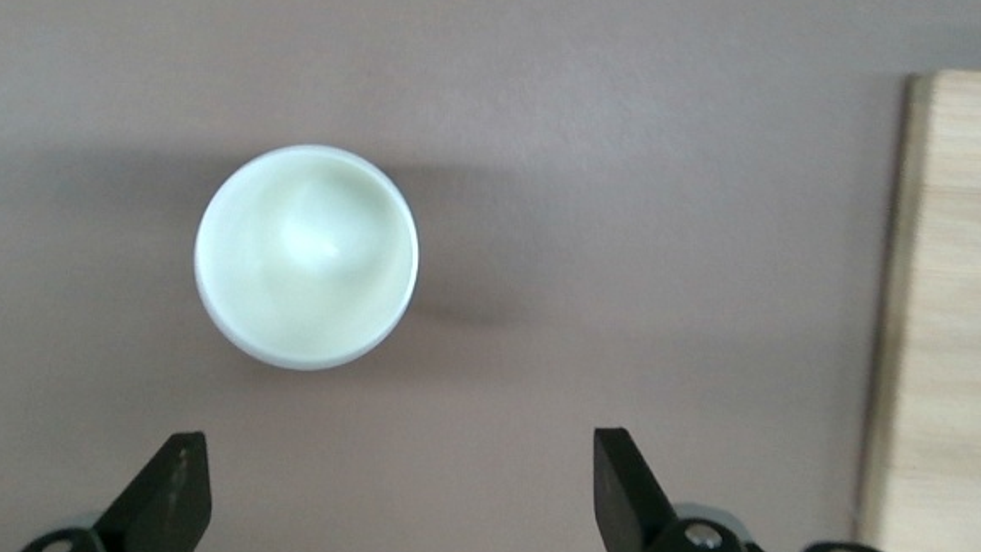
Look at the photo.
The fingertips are 14.4 cm off the work surface.
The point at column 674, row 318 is 0.0 cm above the work surface.
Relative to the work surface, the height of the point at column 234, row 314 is 7.8 cm.
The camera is 30.3 cm above the work surface.
